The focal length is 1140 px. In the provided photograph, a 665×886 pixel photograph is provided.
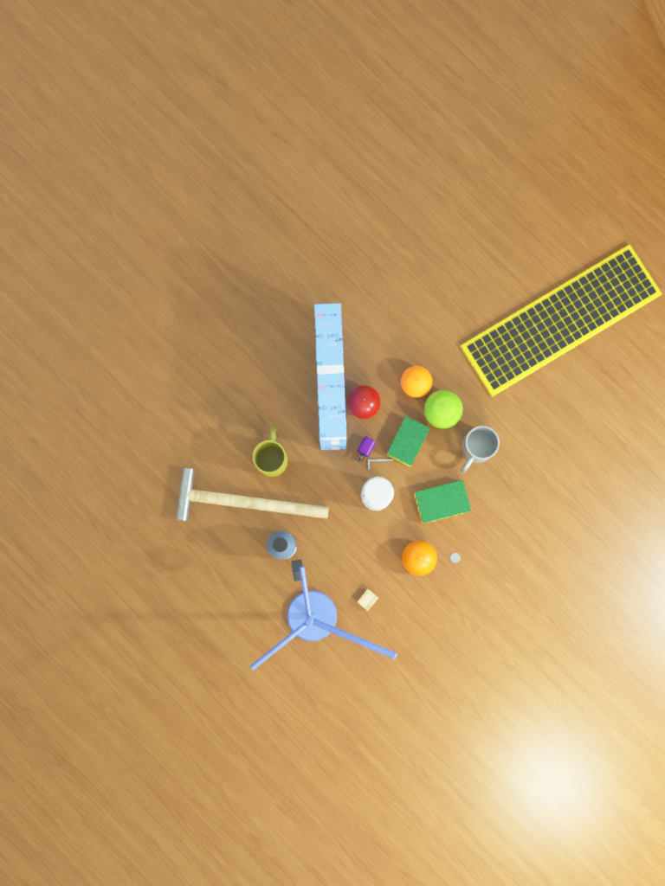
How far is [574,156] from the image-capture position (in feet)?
8.23

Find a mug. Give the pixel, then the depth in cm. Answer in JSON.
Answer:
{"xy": [270, 456], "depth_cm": 243.9}

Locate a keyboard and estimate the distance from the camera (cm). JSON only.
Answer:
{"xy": [560, 320], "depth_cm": 245.6}

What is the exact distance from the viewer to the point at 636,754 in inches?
93.44

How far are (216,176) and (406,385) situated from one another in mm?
633

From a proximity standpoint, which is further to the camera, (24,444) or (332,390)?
(24,444)

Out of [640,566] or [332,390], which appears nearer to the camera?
[332,390]

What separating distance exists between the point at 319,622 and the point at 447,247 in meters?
0.87

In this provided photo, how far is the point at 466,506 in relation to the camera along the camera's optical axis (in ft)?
7.86

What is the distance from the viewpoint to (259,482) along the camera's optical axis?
7.995ft

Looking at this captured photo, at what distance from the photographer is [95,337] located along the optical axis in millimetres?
2472

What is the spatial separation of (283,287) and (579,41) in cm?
86.5

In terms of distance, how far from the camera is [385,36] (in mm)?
2540

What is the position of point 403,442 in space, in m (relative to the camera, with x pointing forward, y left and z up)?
(2.414, -0.150, 0.001)

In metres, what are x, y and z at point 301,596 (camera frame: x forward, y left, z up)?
(2.397, 0.065, -0.324)

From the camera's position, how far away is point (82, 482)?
243.9 cm

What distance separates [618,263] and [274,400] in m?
0.81

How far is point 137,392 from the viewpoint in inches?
96.80
